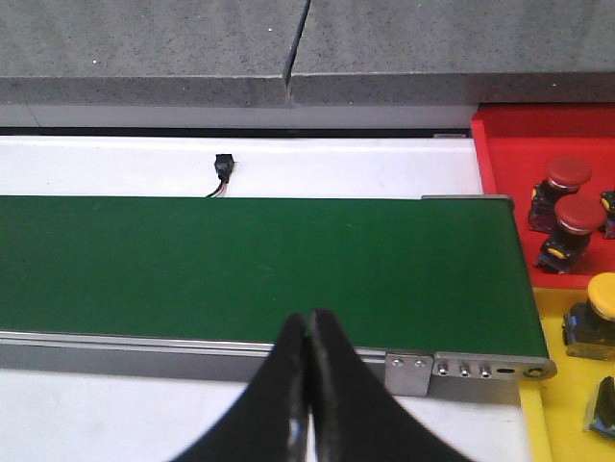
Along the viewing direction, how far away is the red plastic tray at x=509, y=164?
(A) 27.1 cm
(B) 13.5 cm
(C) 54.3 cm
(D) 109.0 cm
(C)
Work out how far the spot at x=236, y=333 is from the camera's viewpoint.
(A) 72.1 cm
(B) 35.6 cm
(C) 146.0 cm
(B)
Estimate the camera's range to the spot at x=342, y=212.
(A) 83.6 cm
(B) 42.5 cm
(B)
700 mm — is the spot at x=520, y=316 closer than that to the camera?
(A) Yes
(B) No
(A)
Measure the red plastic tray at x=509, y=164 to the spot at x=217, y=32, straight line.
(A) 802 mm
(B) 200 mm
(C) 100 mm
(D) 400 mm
(D)
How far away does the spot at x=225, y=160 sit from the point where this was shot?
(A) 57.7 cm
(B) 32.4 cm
(A)
